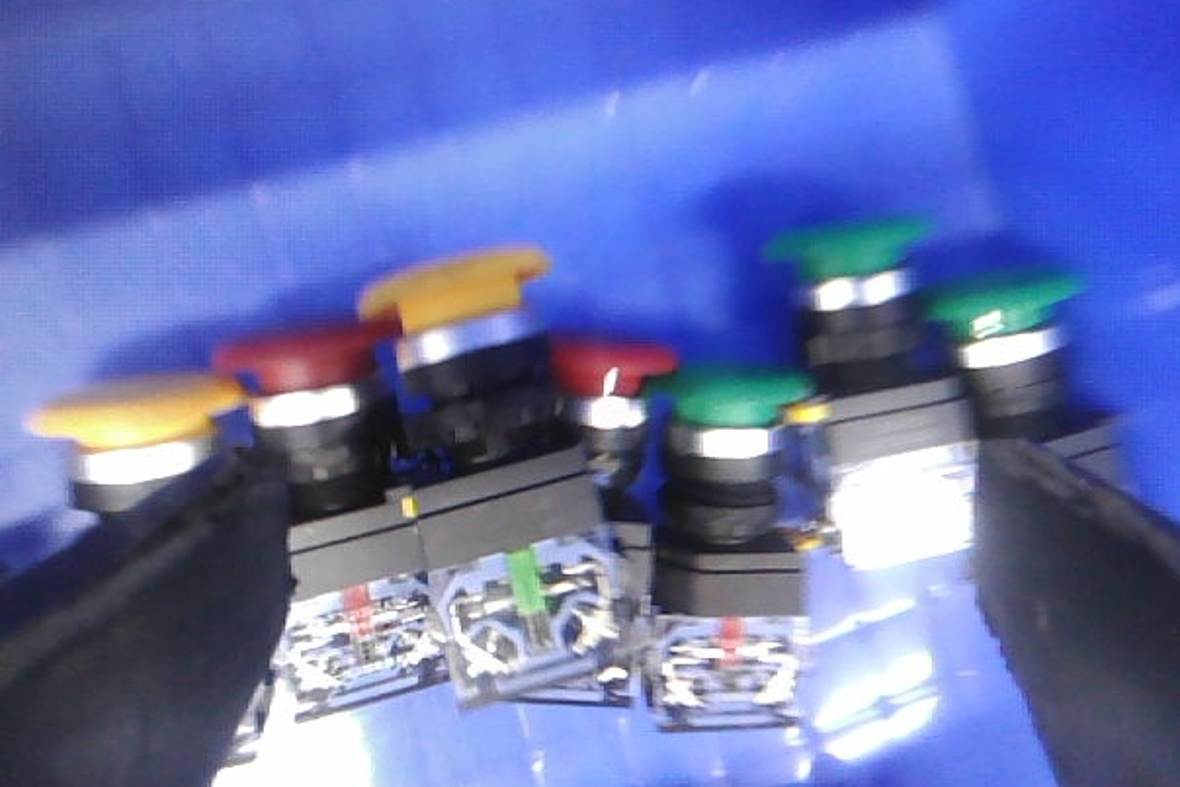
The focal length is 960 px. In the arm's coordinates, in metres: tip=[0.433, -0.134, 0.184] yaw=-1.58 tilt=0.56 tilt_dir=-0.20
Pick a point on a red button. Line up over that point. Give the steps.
Red button: at (592, 368)
Where the gripper would land: (572, 536)
Error right in the picture ≈ 0.004 m
Error up in the picture ≈ 0.033 m
Picture right, in the arm's axes = (cos(yaw), sin(yaw)) = (cos(-1.58), sin(-1.58)) = (-0.009, -1.000)
Picture up, in the arm's axes = (-sin(yaw), cos(yaw)) = (1.000, -0.009)
Move = error right × picture right + error up × picture up = 0.004 × (-0.009, -1.000) + 0.033 × (1.000, -0.009) = (0.033, -0.004) m
Target = tip + move = (0.433, -0.134) + (0.033, -0.004) = (0.466, -0.138) m
Distance to move = √(0.033² + (-0.004)²) = 0.033 m
Lined up already (within 0.02 m)? 0.033 ≥ 0.02, so no
